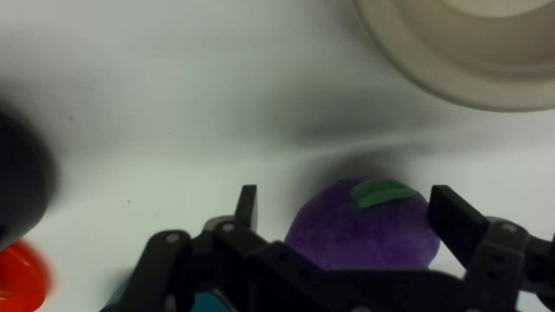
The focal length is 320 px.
Question: What's the range from the camera to the spot at (470, 83)?
Answer: 129 mm.

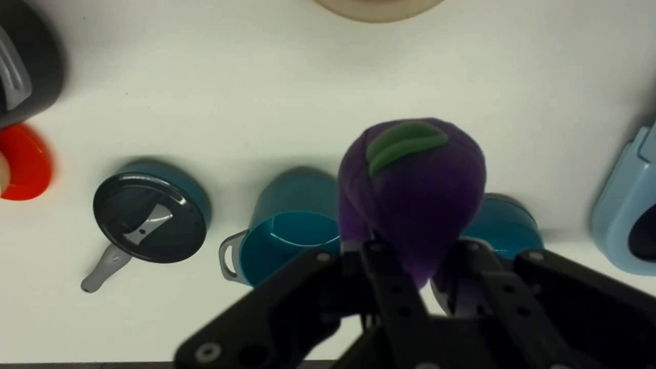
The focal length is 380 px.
Question: What's the range from the camera to the spot at (307, 232)?
Answer: 400 mm.

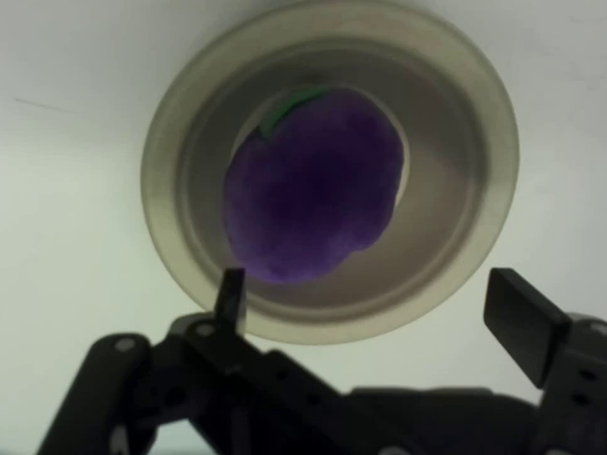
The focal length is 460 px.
Question: What's the range from the camera to the spot at (519, 48)?
Answer: 210 mm.

